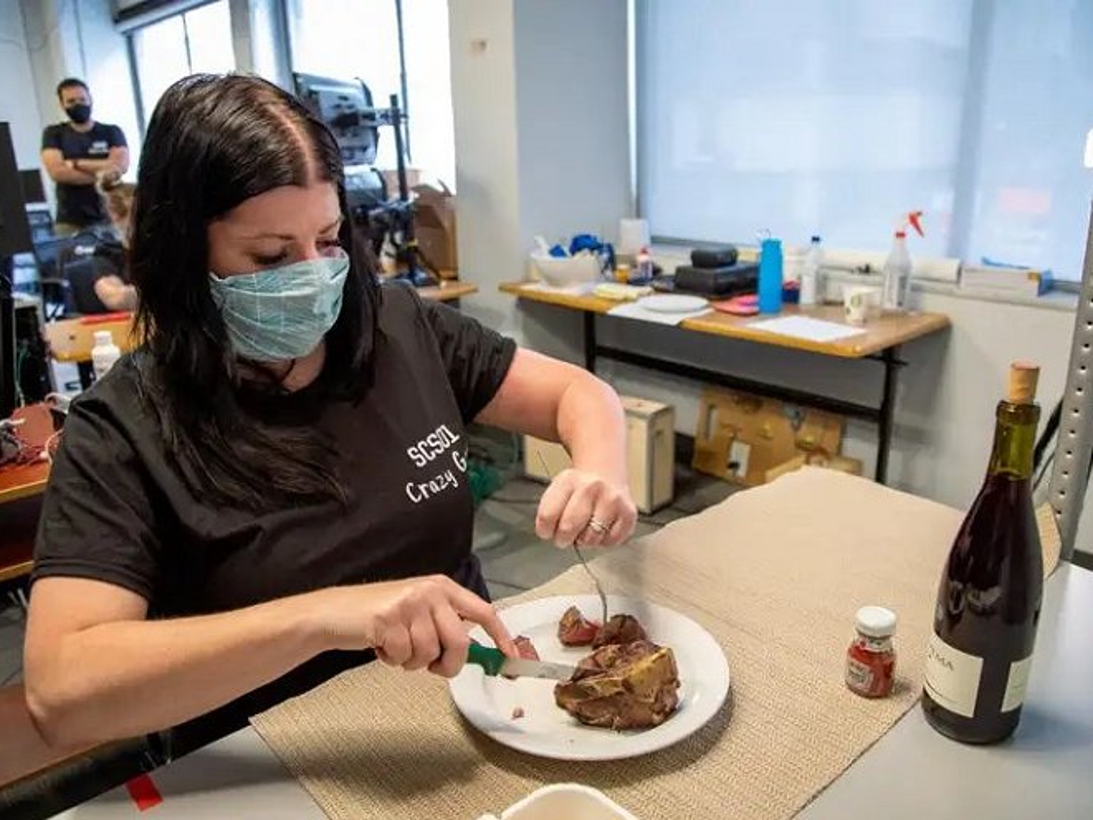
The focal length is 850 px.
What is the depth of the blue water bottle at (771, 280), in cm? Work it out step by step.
Edges: (772, 237), (768, 314)
Real span: about 26.1 cm
Span in pixels = sqrt((772 - 768)^2 + (314 - 237)^2) = 77 px
Depth = focal length * real span / span in pixels = 850 * 26.1 / 77 = 288.1 cm
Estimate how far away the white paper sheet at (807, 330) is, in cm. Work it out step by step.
Edges: (749, 325), (864, 329)
Real span: about 35.7 cm
Span in pixels = sqrt((864 - 749)^2 + (329 - 325)^2) = 115 px
Depth = focal length * real span / span in pixels = 850 * 35.7 / 115 = 263.9 cm
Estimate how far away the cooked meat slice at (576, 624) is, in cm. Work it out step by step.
Edges: (557, 626), (600, 626)
Real span: about 4.7 cm
Span in pixels = 600 - 557 = 43 px
Depth = focal length * real span / span in pixels = 850 * 4.7 / 43 = 92.9 cm
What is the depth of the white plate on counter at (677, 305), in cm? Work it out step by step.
Edges: (636, 302), (709, 302)
Real span: about 25.0 cm
Span in pixels = 709 - 636 = 73 px
Depth = focal length * real span / span in pixels = 850 * 25.0 / 73 = 291.1 cm
